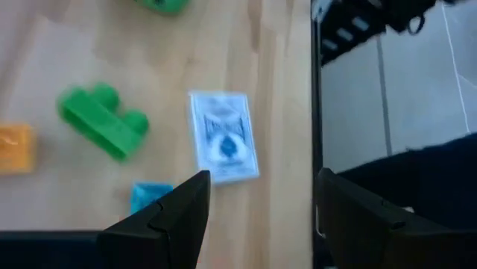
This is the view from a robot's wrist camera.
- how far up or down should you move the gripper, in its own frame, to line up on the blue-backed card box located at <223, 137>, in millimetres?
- Go 29mm down.
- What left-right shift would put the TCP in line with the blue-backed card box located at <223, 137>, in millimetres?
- Something like 28mm to the left.
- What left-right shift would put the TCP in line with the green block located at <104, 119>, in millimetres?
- Something like 114mm to the left.
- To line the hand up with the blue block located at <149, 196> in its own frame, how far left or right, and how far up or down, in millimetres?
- It's 85mm to the left and 57mm down in the gripper's frame.
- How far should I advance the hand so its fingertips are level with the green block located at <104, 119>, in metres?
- 0.08m.
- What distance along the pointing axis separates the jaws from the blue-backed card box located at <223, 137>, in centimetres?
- 13cm more.
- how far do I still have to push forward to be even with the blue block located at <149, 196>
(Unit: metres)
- 0.07m more.
